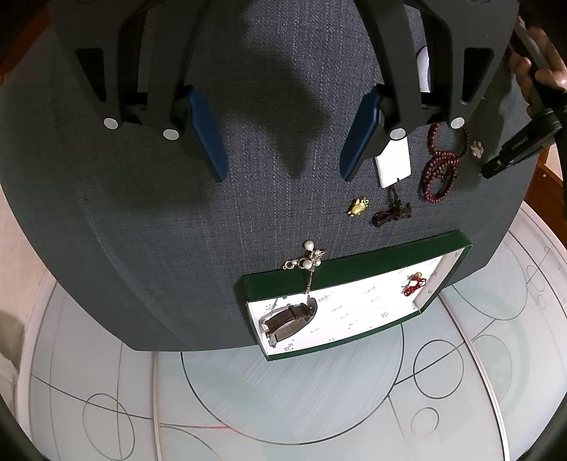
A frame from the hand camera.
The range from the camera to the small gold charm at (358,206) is 190 mm.
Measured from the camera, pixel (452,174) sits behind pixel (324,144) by 35 mm.
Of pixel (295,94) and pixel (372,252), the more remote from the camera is pixel (372,252).
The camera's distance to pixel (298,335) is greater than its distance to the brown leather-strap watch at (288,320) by 92 mm.
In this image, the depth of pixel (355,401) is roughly 305 mm.
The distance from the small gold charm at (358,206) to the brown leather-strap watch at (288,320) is 165 mm.
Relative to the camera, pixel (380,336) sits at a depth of 408 mm.
